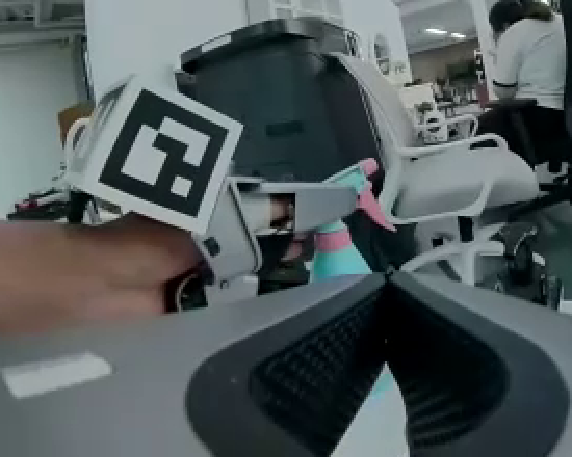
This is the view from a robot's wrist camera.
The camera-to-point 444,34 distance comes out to 186.4 inches.
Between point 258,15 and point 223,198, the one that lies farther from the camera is point 258,15.
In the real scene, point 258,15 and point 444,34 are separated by 187.2 inches, point to point.
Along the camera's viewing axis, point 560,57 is 26.1 inches out.
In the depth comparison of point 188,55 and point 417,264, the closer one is point 188,55.
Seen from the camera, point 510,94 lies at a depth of 36.3 inches.
